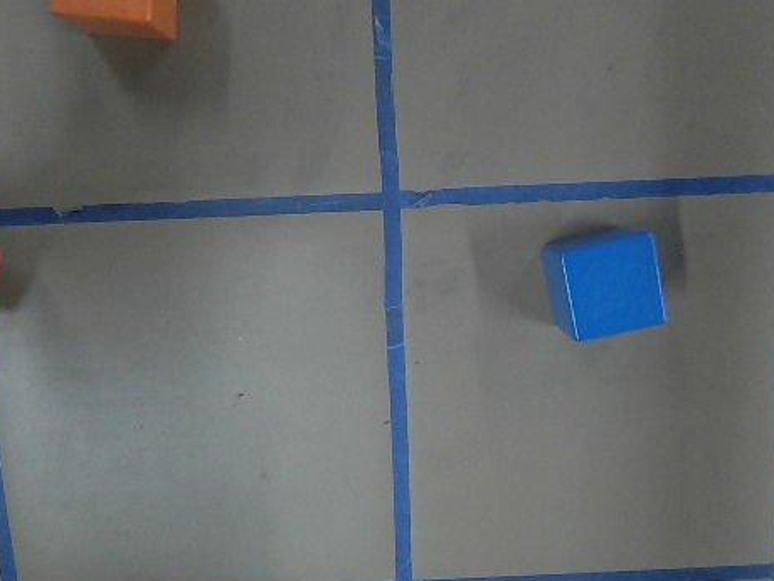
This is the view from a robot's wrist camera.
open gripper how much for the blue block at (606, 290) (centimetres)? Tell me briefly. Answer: The breadth of the blue block at (606, 290) is about 6 cm.
